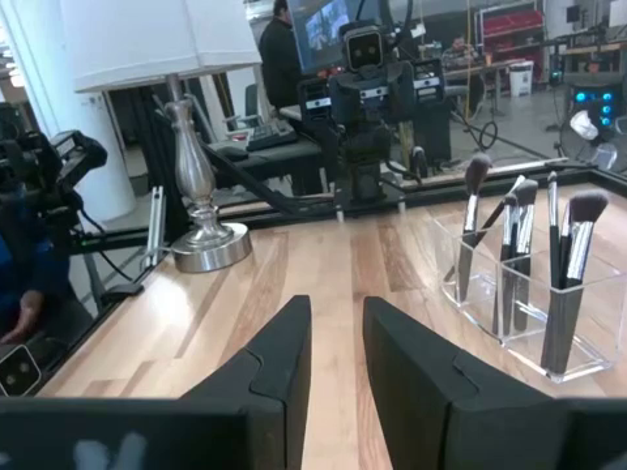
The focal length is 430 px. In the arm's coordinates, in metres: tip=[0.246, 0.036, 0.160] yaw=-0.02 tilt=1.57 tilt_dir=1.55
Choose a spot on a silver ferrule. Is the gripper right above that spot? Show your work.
Silver ferrule: at (584, 227)
Spot straight below the gripper: below the image
Gap right in the image ≈ 0.198 m
Gap up in the image ≈ 0.204 m
Image right, in the arm's axes = (cos(yaw), sin(yaw)) = (cos(-0.02), sin(-0.02)) = (1.000, -0.020)
Image up, in the arm's axes = (-sin(yaw), cos(yaw)) = (0.020, 1.000)
Move = gap right × image right + gap up × image up = 0.198 × (1.000, -0.020) + 0.204 × (0.020, 1.000) = (0.202, 0.200) m
Target = tip + move = (0.246, 0.036) + (0.202, 0.200) = (0.448, 0.236) m
Distance to move = √(0.202² + 0.200²) = 0.284 m
Lined up (within 0.02 m)? 0.284 ≥ 0.02, so no
